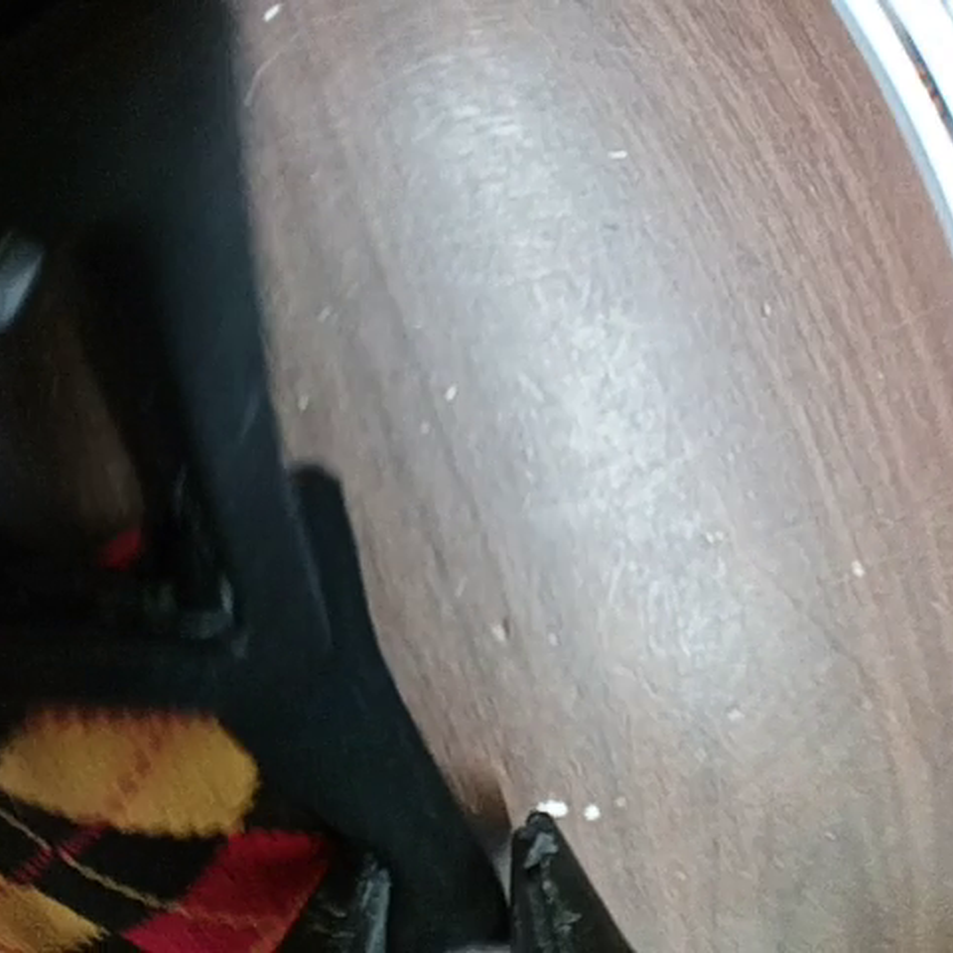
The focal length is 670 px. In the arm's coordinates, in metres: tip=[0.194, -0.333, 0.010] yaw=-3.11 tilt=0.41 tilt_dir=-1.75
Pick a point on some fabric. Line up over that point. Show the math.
Fabric: pixel (48, 828)
Going straight down, the gripper lands at: (457, 833)
Offset right in the picture ~ -0.066 m
Offset up in the picture ~ 0.000 m
Picture right, in the arm's axes = (cos(yaw), sin(yaw)) = (cos(-3.11), sin(-3.11)) = (-1.000, -0.032)
Picture up, in the arm's axes = (-sin(yaw), cos(yaw)) = (0.032, -1.000)
Move = offset right * picture right + offset up * picture up = -0.066 * (-1.000, -0.032) + 0.000 * (0.032, -1.000) = (0.066, 0.002) m
Goal = tip + move = (0.194, -0.333) + (0.066, 0.002) = (0.260, -0.331) m
Distance to move = sqrt(0.066**2 + 0.002**2) = 0.066 m
Lined up already (within 0.02 m)? 0.066 >= 0.02, so no
